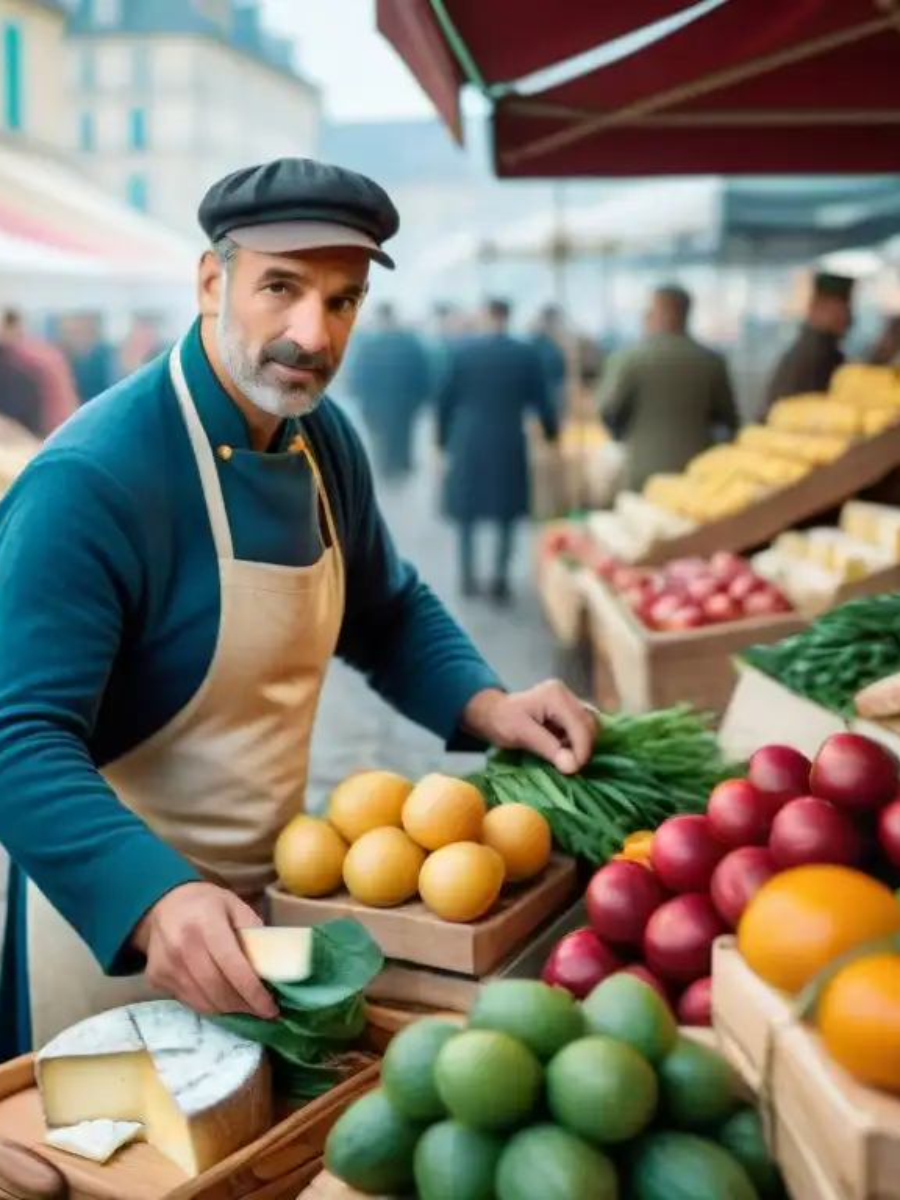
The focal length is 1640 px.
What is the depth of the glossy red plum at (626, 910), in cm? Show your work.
Endpoints: (642, 865), (602, 939)
Actual size ≈ 11.0 cm
Size in pixels = sqrt((642 - 602)^2 + (939 - 865)^2) = 84 px
Distance from the camera = focal length * actual size / size in pixels = 1640 * 11.0 / 84 = 214.8 cm
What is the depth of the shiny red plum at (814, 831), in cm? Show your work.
Endpoints: (768, 838), (860, 838)
Actual size ≈ 11.2 cm
Size in pixels = 860 - 768 = 92 px
Distance from the camera = focal length * actual size / size in pixels = 1640 * 11.2 / 92 = 199.7 cm
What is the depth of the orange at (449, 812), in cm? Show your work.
Endpoints: (401, 812), (485, 811)
Actual size ≈ 12.4 cm
Size in pixels = sqrt((485 - 401)^2 + (812 - 811)^2) = 84 px
Distance from the camera = focal length * actual size / size in pixels = 1640 * 12.4 / 84 = 242.1 cm
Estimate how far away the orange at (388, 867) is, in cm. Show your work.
Endpoints: (342, 866), (421, 866)
Actual size ≈ 11.2 cm
Size in pixels = 421 - 342 = 79 px
Distance from the camera = focal length * actual size / size in pixels = 1640 * 11.2 / 79 = 232.5 cm
